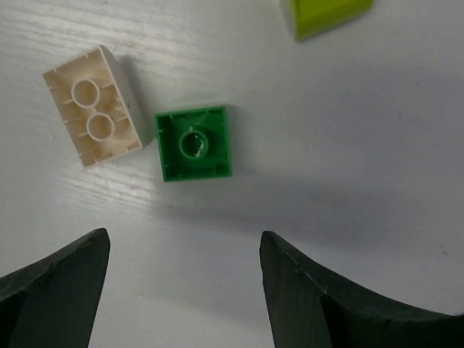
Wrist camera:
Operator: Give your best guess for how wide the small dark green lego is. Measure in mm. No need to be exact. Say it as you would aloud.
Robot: thirty-one millimetres
